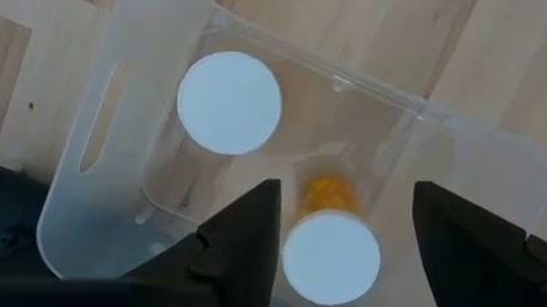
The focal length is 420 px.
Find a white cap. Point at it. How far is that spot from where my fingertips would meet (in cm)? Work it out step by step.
Where the fingertips would meet: pixel (353, 202), depth ≈ 11.0 cm
White cap: pixel (330, 254), depth ≈ 18.0 cm
Ahead = object depth − fingertip depth = 18.0 − 11.0 = 7.0 cm
Right of the fingertips ≈ -0.3 cm
Down from the fingertips ≈ 3.5 cm
Distance = √(ahead² + right² + down²) = √(7.0² + (-0.3)² + 3.5²) = 7.8 cm
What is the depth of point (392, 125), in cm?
25.3
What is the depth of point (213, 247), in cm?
6.9
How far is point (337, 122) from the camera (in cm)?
25.3
